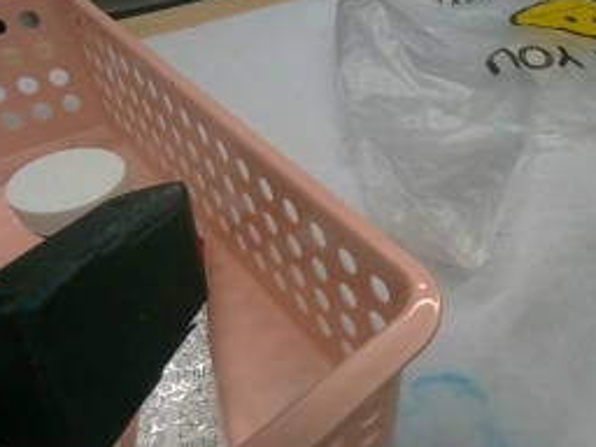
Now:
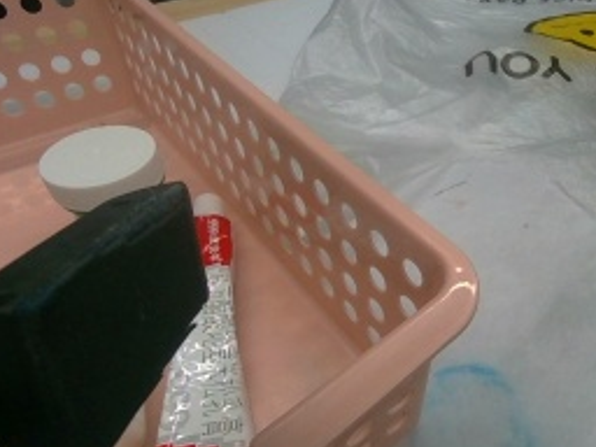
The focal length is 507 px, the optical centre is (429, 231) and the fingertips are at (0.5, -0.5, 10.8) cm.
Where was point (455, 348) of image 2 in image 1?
[426, 359]
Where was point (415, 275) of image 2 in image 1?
[382, 292]
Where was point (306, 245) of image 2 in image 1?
[278, 262]
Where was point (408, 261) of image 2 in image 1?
[375, 278]
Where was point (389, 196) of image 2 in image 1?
[355, 215]
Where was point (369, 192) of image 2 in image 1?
[334, 211]
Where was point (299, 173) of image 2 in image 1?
[268, 192]
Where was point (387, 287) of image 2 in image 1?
[357, 303]
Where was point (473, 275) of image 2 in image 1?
[437, 292]
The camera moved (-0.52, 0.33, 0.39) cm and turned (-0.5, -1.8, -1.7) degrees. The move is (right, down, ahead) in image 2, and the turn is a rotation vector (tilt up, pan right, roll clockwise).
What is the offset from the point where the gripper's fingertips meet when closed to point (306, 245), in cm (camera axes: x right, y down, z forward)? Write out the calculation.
Match in image 1: (278, 262)
Lens distortion: small, but the point shifts too little to triangulate reliably
Estimated depth: about 19.5 cm
Right of the camera = (x - centre x) * depth / focal length = (306 - 429) * 19.5 / 507 = -4.7 cm
Down from the camera = (y - centre y) * depth / focal length = (245 - 231) * 19.5 / 507 = 0.5 cm
From the fingertips = (right, down, depth) - fingertips = (-4.7, 0.5, 19.5) - (0.5, -0.5, 10.8) = (-5.2, 1.0, 8.7) cm
Between the fingers? no
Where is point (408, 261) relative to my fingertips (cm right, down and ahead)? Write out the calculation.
Match in image 1: (375, 278)
Lens distortion: small
With the camera's turn undone = (375, 278) rotated by (0.5, 1.8, 1.7) degrees = (390, 272)
Disparity in x = 390 - 408 = -18 px
Pixels from centre = 390 - 429 = -39 px
Depth = (focal length * move right - pixels from centre * move ahead) / disparity = (507 * (-0.52) - (-39) * 0.39) / (-18) = (-263.64 - (-15.21)) / (-18) = -248.43 / (-18) = 13.8 cm
Right of the camera = (x - centre x) * depth / focal length = (408 - 429) * 13.8 / 507 = -0.6 cm
Down from the camera = (y - centre y) * depth / focal length = (261 - 231) * 13.8 / 507 = 0.8 cm
From the fingertips = (right, down, depth) - fingertips = (-0.6, 0.8, 13.8) - (0.5, -0.5, 10.8) = (-1.1, 1.3, 3.0) cm
Between the fingers? no
